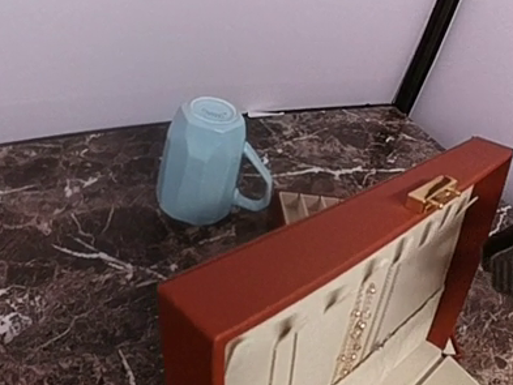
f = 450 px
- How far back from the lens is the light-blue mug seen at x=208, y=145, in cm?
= 39.8
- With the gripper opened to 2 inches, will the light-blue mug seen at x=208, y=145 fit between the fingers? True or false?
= False.
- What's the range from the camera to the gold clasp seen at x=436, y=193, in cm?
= 17.0
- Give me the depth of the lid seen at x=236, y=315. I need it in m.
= 0.112
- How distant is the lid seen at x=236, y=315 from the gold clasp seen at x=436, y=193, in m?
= 0.102
